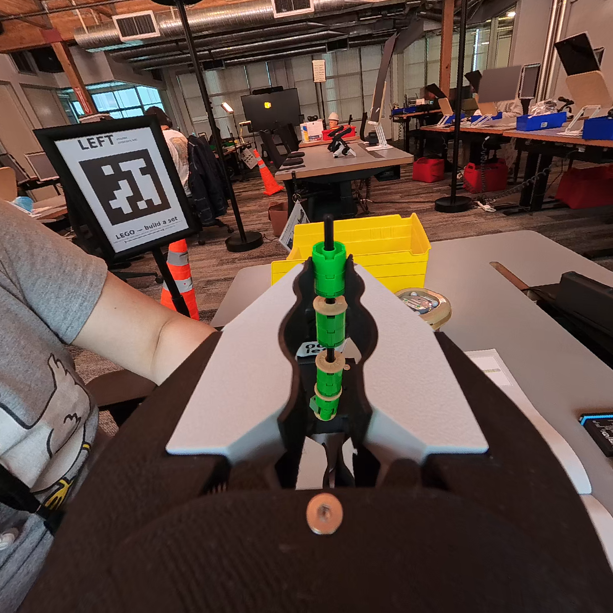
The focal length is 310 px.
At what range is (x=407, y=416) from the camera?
0.226 ft

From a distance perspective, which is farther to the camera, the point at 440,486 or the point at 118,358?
the point at 118,358

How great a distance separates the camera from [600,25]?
13.740 ft

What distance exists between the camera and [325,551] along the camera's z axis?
0.047m

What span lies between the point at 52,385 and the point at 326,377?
0.337 metres

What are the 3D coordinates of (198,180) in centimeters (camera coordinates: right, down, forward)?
(-99.3, -119.4, 296.7)

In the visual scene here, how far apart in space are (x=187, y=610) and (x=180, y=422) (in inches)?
1.36

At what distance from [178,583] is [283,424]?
0.031m

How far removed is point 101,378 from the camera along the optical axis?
675 mm

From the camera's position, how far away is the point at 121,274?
2.802 meters

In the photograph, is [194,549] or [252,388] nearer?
[194,549]

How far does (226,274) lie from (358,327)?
2.631 m

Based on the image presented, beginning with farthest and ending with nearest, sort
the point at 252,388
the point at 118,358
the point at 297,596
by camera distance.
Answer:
1. the point at 118,358
2. the point at 252,388
3. the point at 297,596

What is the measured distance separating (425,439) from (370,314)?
0.046 metres

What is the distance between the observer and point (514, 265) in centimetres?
60.0

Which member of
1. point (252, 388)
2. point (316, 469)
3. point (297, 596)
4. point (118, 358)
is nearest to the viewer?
point (297, 596)

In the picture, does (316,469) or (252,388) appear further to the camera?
(316,469)

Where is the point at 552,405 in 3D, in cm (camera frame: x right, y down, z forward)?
(27.8, 11.1, 32.7)

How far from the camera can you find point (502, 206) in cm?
293.9

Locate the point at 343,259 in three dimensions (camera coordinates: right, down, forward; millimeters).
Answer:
(18, -22, 140)

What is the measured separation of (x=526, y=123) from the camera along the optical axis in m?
2.246

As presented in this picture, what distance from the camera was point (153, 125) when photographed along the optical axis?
0.786 m

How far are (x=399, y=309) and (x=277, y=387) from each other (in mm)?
51
